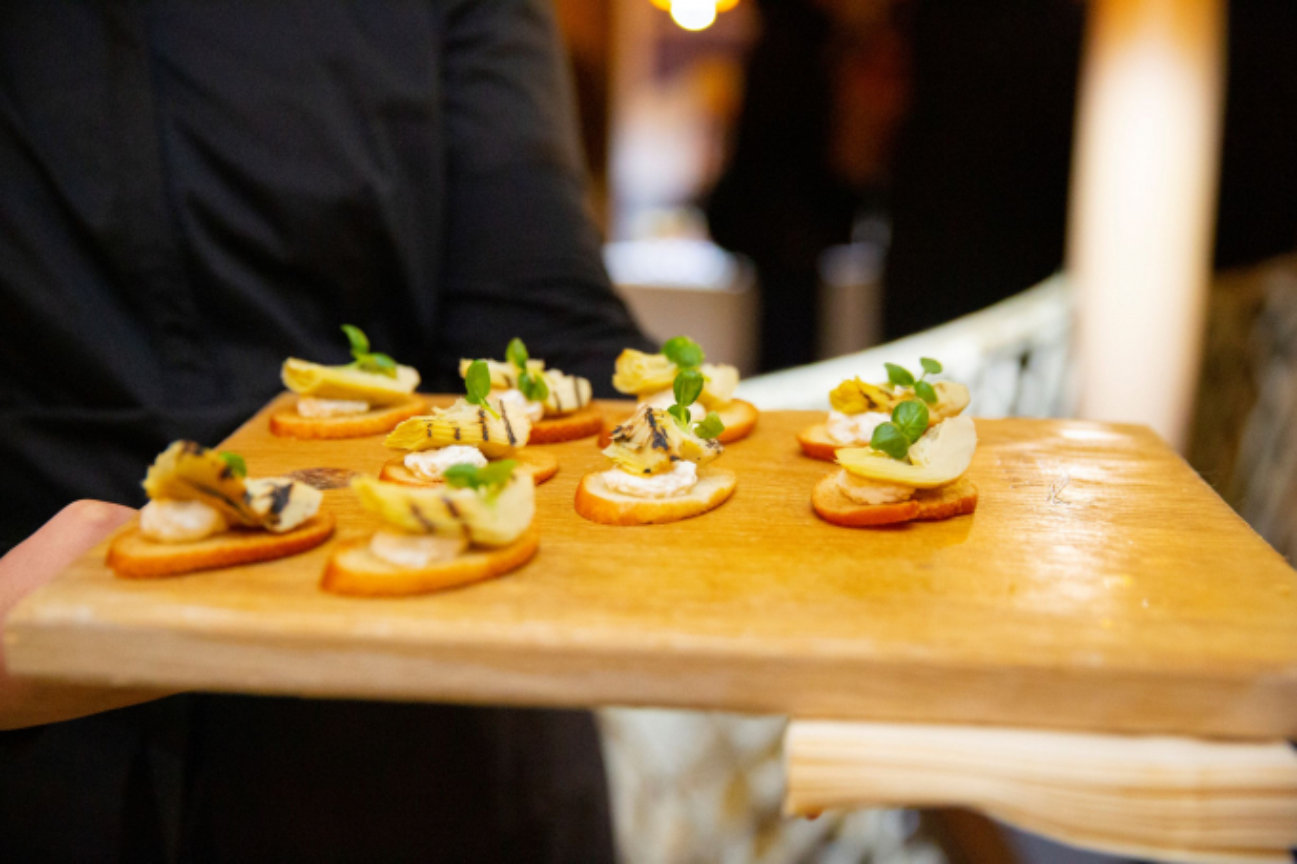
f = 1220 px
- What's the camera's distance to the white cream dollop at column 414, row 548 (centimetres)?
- 33.9cm
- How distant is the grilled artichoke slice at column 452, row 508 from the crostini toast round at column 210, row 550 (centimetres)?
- 7.0cm
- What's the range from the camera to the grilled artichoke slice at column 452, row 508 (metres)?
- 0.335m
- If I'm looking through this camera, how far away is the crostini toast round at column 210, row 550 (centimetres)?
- 34.1cm
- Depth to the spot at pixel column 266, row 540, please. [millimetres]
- 350mm
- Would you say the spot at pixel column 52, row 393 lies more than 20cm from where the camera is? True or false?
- true
